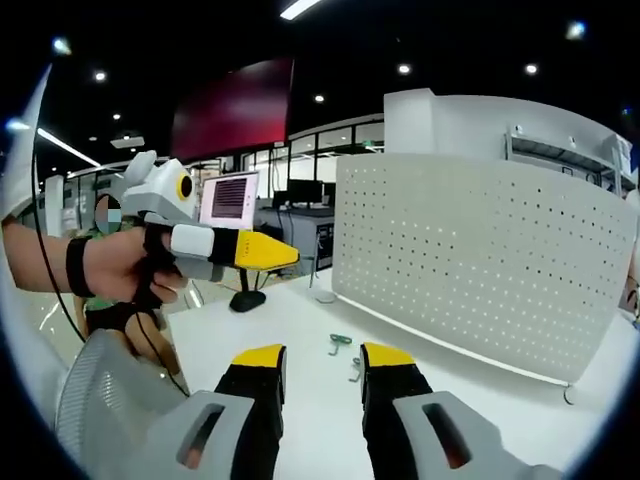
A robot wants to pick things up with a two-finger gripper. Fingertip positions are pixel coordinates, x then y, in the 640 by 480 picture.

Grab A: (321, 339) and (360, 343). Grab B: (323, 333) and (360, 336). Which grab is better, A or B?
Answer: A

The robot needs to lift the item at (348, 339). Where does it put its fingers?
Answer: [[319, 337], [362, 345]]

